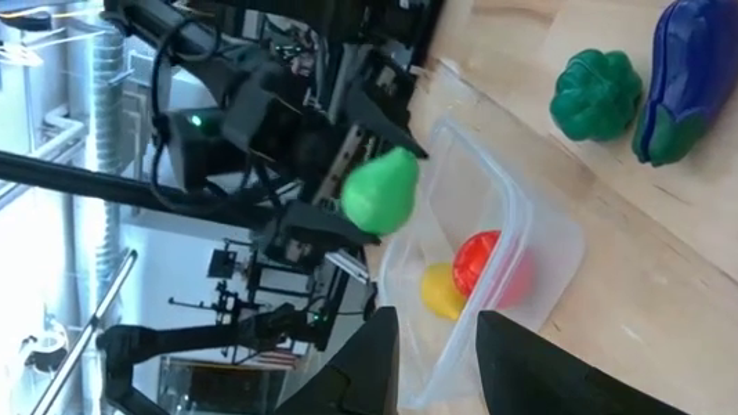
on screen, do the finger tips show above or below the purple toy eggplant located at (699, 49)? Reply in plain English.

In the picture, the finger tips are below the purple toy eggplant located at (699, 49).

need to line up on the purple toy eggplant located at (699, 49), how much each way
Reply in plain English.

That's 12.2cm right and 7.0cm up.

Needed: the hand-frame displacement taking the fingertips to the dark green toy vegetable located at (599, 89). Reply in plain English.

I'd say 10.1cm right, 5.4cm up and 15.6cm forward.

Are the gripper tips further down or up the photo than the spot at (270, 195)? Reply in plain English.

In the photo, the gripper tips appear further down.

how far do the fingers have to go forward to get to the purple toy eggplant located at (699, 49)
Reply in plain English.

I'd say 11.1cm.

